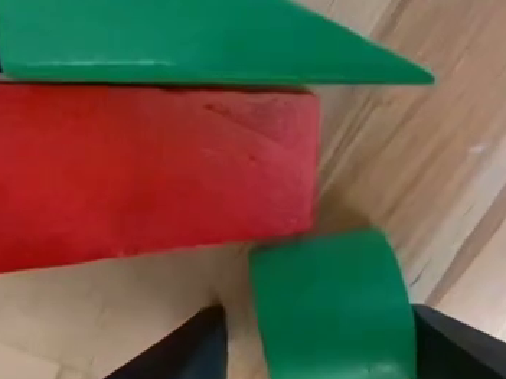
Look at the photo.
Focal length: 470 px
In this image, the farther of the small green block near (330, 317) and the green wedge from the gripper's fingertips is the green wedge.
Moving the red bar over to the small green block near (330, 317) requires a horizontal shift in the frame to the right.
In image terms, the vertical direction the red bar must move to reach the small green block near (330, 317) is down.
